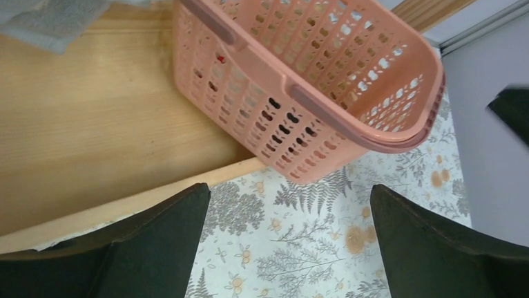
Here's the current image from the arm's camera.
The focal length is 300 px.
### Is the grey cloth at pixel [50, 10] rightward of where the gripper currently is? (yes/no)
No

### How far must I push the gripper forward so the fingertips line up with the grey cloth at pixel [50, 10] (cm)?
Approximately 13.4cm

